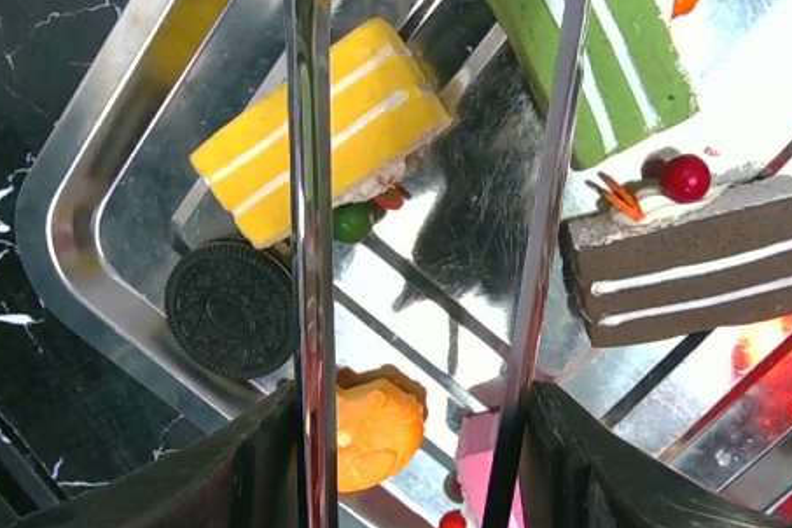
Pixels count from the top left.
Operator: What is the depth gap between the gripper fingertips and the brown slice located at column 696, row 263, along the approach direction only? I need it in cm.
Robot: ~4.4 centimetres
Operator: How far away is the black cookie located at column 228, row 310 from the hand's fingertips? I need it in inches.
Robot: ~3.6 inches
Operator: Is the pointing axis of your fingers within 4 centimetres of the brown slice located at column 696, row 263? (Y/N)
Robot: N
